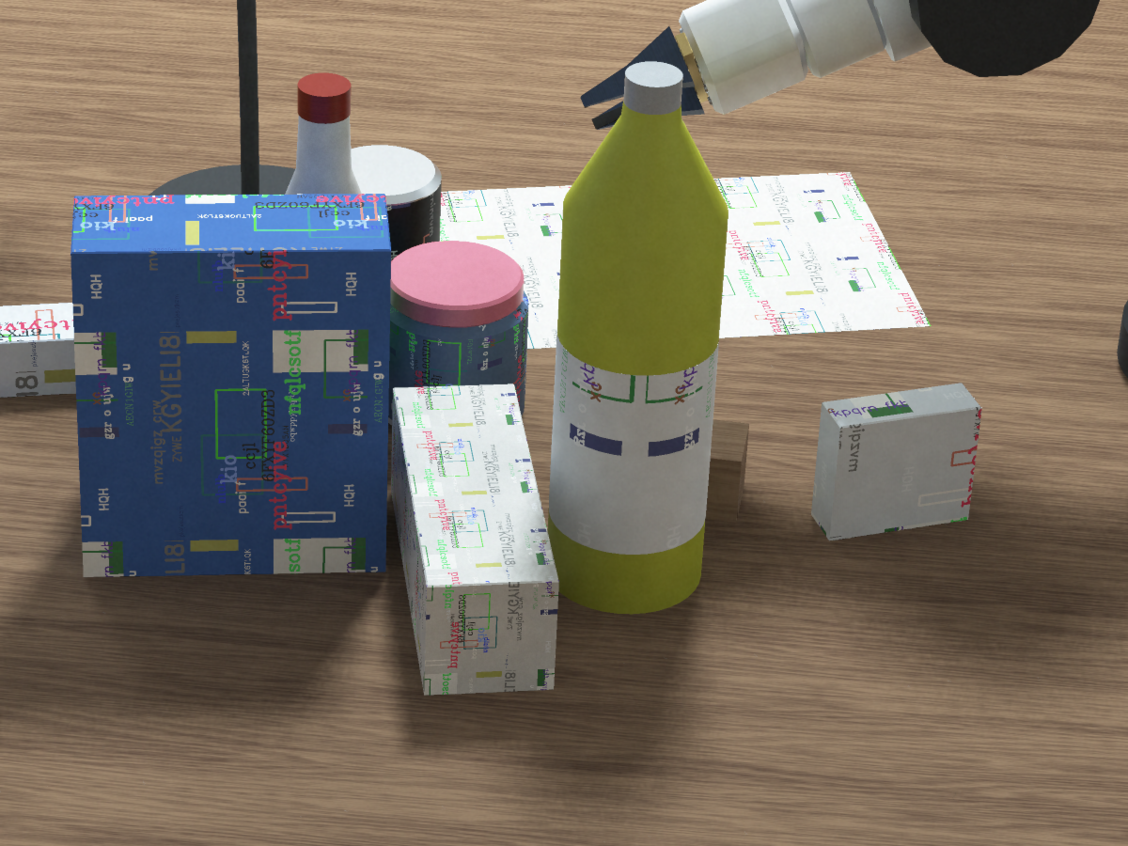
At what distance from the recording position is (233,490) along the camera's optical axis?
189.0 cm

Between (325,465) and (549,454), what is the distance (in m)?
0.20

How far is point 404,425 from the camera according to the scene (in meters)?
1.93

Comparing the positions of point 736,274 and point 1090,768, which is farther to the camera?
point 736,274

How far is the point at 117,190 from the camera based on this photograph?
229.7 centimetres

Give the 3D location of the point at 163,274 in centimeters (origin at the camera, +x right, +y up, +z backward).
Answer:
(-21.2, 7.9, -181.3)

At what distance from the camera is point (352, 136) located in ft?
7.80

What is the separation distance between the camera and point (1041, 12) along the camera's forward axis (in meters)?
1.91

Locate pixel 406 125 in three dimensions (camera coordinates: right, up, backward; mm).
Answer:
(-110, 208, -2395)

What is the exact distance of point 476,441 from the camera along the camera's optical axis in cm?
191.6

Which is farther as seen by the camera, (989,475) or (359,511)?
(989,475)

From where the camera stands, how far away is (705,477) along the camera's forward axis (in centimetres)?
189.1

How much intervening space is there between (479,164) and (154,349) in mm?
555

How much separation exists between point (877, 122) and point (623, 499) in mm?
648

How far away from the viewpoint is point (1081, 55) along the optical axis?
253.5 centimetres

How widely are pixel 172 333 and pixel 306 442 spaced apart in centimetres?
10.0
